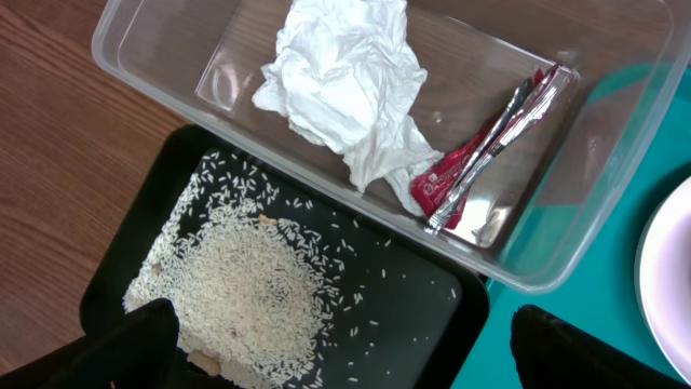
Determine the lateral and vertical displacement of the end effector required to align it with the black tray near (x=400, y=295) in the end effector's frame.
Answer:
right: 4.3cm / down: 12.3cm
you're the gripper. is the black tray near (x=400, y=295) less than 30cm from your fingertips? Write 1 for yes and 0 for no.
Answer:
1
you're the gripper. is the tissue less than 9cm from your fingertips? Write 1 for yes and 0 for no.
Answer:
0
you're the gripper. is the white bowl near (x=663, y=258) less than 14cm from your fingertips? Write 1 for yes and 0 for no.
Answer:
0
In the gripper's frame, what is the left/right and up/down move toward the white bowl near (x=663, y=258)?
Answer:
right: 22.4cm / down: 7.5cm
